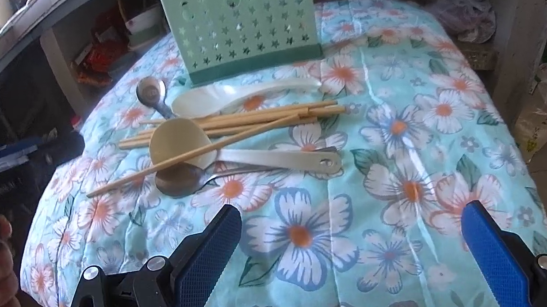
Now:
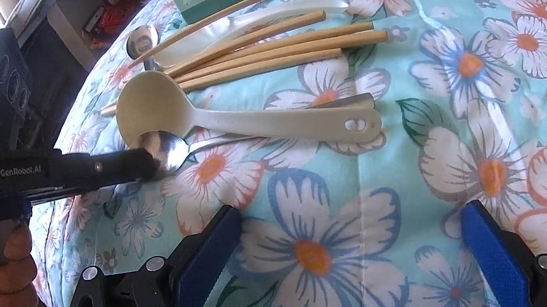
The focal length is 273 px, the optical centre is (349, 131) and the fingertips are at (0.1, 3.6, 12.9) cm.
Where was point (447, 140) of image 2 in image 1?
[382, 171]
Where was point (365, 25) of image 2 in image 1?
[332, 101]
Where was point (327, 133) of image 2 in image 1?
[309, 166]
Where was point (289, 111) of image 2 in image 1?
[285, 152]
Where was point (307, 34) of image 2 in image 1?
[293, 105]
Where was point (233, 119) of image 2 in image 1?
[248, 156]
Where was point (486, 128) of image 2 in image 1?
[407, 164]
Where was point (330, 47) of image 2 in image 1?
[309, 116]
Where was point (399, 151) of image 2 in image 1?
[352, 176]
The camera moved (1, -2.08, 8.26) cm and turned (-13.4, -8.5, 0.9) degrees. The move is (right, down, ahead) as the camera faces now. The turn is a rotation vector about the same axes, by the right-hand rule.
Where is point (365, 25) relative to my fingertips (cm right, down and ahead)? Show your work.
In image 1: (332, 101)
Lens distortion: small
With the camera's turn undone = (332, 101) rotated by (13.4, 8.5, -0.9) degrees = (372, 33)
Shift in y = 33 - 25 = 8 px, too small to triangulate
Estimated depth ≈ 14.8 cm
Right of the camera ≈ 0.9 cm
Down from the camera ≈ -6.1 cm
Offset = (right, down, depth) - fingertips = (0.9, -6.1, 14.8) - (0.1, 3.6, 12.9) = (0.8, -9.7, 1.9) cm
Is that point where the fingertips would close? no
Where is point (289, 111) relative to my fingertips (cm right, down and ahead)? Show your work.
In image 1: (285, 152)
Lens distortion: small
With the camera's turn undone = (285, 152) rotated by (13.4, 8.5, -0.9) degrees = (326, 89)
Shift in x = 326 - 289 = 37 px
Pixels from centre = 326 - 349 = -23 px
Depth = (focal length * move right - pixels from centre * move ahead) / shift = (273 * 1 - (-23) * 8.26) / 37 = (273 - (-189.98)) / 37 = 462.98 / 37 = 12.5 cm
Right of the camera = (x - centre x) * depth / focal length = (289 - 349) * 12.5 / 273 = -2.7 cm
Down from the camera = (y - centre y) * depth / focal length = (111 - 131) * 12.5 / 273 = -0.9 cm
Offset = (right, down, depth) - fingertips = (-2.7, -0.9, 12.5) - (0.1, 3.6, 12.9) = (-2.8, -4.5, -0.4) cm
Is that point where the fingertips would close? no
